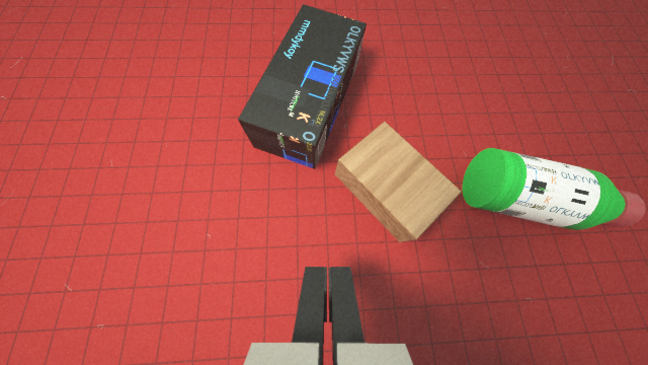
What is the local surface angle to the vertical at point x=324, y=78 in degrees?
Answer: 90
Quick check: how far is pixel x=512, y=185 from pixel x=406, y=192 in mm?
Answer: 74
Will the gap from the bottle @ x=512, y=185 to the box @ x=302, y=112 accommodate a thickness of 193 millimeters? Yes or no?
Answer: No
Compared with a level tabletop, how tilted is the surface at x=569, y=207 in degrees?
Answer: 43
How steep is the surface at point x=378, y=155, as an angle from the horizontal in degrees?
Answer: 0
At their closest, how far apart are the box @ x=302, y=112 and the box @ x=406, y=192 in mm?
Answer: 19
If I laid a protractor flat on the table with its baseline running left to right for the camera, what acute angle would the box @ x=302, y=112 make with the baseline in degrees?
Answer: 70
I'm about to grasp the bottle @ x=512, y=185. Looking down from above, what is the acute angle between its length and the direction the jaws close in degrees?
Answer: 13
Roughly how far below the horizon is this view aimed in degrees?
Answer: 72
